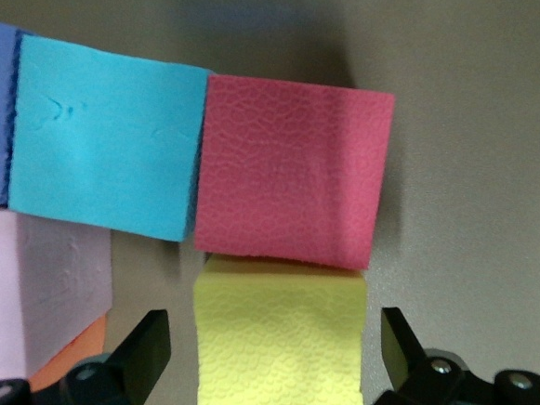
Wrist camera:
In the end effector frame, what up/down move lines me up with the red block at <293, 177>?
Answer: up: 6.6 centimeters
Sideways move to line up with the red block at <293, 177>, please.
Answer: right: 0.8 centimeters
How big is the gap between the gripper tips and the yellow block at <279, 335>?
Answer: 4.3 centimeters
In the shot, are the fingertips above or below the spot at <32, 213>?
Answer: below
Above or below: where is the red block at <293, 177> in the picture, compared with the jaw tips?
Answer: above
